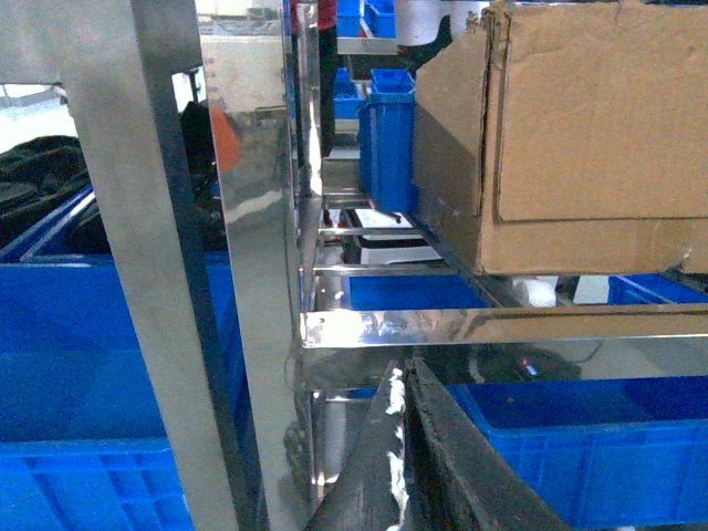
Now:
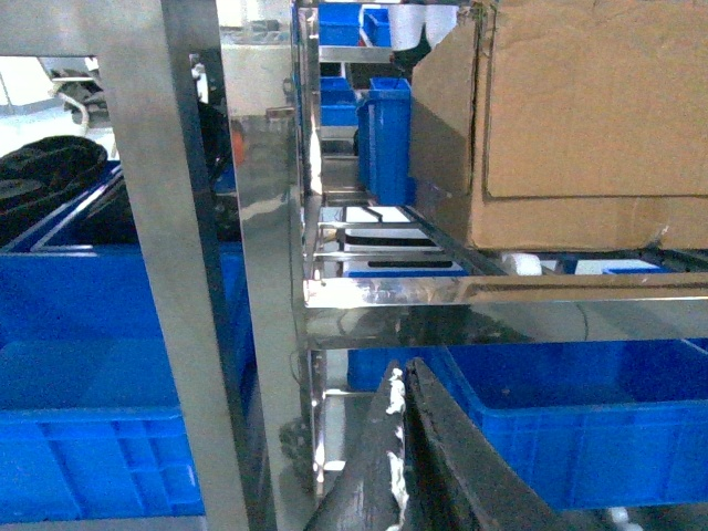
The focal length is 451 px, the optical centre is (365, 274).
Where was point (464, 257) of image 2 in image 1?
[472, 277]
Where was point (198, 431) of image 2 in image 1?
[190, 471]
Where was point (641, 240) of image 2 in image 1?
[661, 264]
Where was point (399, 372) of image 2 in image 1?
on the gripper
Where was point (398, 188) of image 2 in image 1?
[401, 195]
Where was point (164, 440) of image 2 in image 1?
[156, 472]
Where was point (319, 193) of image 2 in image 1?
[318, 194]
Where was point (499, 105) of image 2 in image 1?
[512, 123]
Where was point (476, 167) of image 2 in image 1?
[486, 188]
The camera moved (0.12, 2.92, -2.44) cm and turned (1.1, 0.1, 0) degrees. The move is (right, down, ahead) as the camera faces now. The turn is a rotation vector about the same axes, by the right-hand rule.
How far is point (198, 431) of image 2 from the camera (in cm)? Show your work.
Match in image 1: (190, 471)
Lens distortion: small
With the camera's turn undone = (190, 471) rotated by (-1.1, -0.1, 0) degrees = (188, 482)
Shift in y = 482 - 431 = 51 px
Pixels from centre = 482 - 274 = 208 px
Depth = (focal length · move down - pixels from centre · move ahead) / shift = (451 · 2.92 - 208 · (-2.44)) / 51 = (1316.92 - (-507.52)) / 51 = 1824.44 / 51 = 35.8 cm
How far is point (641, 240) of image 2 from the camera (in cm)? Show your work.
Match in image 1: (661, 264)
Lens distortion: small
With the camera's turn undone = (661, 264) rotated by (-1.1, -0.1, 0) degrees = (660, 273)
Shift in y = 273 - 240 = 33 px
Pixels from centre = 273 - 274 = -1 px
Depth = (focal length · move down - pixels from centre · move ahead) / shift = (451 · 2.92 - (-1) · (-2.44)) / 33 = (1316.92 - 2.44) / 33 = 1314.48 / 33 = 39.8 cm
